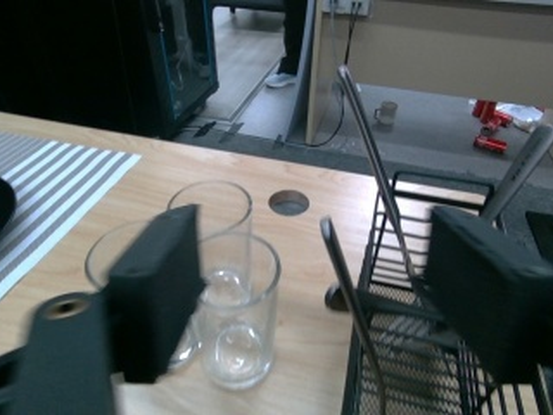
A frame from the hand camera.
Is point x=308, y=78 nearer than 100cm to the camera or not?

no

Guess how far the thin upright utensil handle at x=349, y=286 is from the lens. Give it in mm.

154

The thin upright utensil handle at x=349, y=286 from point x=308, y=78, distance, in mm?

1631

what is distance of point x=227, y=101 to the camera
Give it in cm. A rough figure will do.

216

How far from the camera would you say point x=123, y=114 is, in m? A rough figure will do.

1.50

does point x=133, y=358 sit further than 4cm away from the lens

yes

